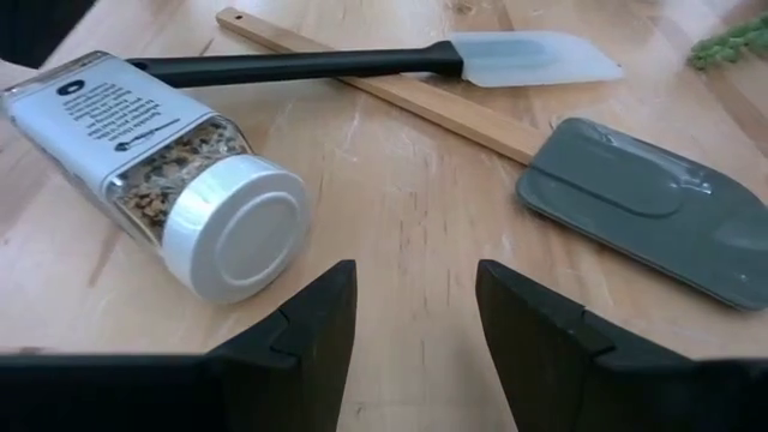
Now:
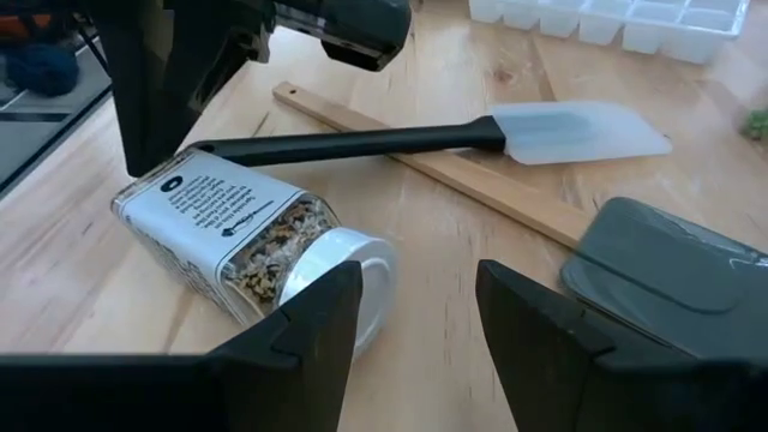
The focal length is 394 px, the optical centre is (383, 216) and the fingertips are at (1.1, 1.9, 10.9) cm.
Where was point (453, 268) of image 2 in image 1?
[408, 187]
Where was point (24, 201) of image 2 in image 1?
out of view
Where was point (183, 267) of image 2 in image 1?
[74, 180]
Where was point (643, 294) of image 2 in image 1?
[588, 199]
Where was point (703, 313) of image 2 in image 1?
[646, 217]
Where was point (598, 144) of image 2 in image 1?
[554, 69]
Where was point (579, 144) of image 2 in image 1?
[535, 69]
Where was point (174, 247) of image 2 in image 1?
[60, 157]
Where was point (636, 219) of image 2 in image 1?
[589, 137]
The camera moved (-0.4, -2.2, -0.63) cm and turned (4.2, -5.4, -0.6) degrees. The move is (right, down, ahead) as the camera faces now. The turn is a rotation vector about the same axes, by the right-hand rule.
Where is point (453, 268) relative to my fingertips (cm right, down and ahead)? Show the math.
Match in image 1: (408, 187)
Lens distortion: small
Without the rotation = (408, 187) rotated by (-4.2, 5.4, 0.6) degrees = (446, 216)
Parallax in y = 216 - 268 = -52 px
Pixels from centre = 216 - 216 = 0 px
Depth = (focal length * move down - pixels from centre * move ahead) / parallax = (394 * (-2.2) - 0 * (-0.63)) / (-52) = (-866.8 - 0) / (-52) = -866.8 / (-52) = 16.7 cm
Right of the camera = (x - centre x) * depth / focal length = (453 - 383) * 16.7 / 394 = 3.0 cm
Down from the camera = (y - centre y) * depth / focal length = (268 - 216) * 16.7 / 394 = 2.2 cm
From the fingertips = (right, down, depth) - fingertips = (3.0, 2.2, 16.7) - (1.1, 1.9, 10.9) = (1.9, 0.3, 5.8) cm
If I closed now, would that point be between the fingertips? no
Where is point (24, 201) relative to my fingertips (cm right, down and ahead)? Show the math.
Match in image 1: out of view, so can't triangulate
Estimated depth: about 21.7 cm
Right of the camera: about -20.0 cm
Down from the camera: about -0.9 cm
From the fingertips = (right, down, depth) - fingertips = (-20.0, -0.9, 21.7) - (1.1, 1.9, 10.9) = (-21.1, -2.8, 10.8) cm
If I closed now, would that point be between the fingertips? no
